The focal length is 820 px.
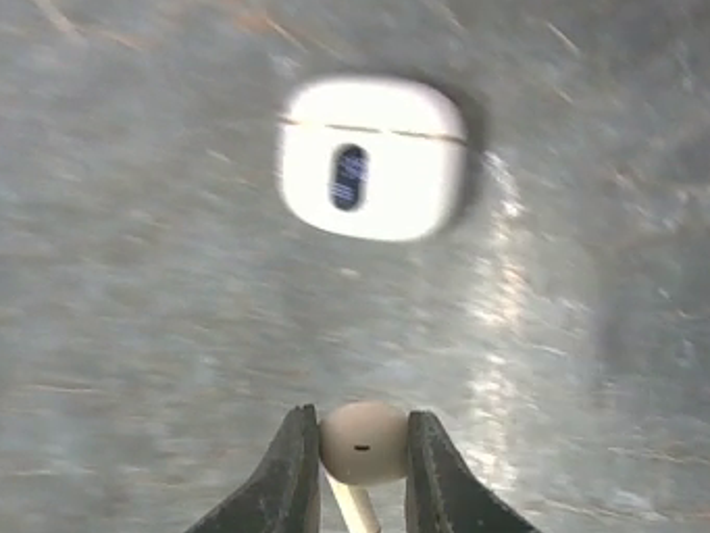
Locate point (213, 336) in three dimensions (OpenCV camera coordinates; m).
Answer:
(-0.049, 0.024, 0.283)

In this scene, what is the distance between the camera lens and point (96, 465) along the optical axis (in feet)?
1.030

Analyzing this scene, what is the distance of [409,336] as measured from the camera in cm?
24.8

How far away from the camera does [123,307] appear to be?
0.302 metres

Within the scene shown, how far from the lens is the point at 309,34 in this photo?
0.849 ft

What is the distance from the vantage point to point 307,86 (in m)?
0.260

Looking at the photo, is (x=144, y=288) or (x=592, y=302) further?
(x=144, y=288)

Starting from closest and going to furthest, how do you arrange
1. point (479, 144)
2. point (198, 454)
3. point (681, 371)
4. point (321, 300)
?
point (681, 371), point (479, 144), point (321, 300), point (198, 454)

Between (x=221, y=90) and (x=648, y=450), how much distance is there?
175 mm

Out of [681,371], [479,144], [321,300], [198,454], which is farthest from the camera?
[198,454]

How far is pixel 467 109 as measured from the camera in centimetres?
23.6

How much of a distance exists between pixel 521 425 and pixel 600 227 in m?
0.061

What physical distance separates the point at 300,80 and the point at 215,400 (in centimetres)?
11.3

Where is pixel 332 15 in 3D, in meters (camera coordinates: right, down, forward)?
(-0.007, -0.077, 0.255)

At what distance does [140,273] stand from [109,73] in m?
0.072

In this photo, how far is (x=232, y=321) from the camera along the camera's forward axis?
27.9 cm

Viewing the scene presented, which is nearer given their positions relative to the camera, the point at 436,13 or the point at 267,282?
the point at 436,13

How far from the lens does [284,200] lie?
0.874ft

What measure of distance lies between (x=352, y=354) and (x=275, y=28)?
0.107m

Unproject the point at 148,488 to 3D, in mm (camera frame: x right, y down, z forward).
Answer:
(-77, 83, 302)

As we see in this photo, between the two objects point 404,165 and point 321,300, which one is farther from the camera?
point 321,300

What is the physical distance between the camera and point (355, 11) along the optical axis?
0.251 metres

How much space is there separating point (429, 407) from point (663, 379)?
0.226 ft
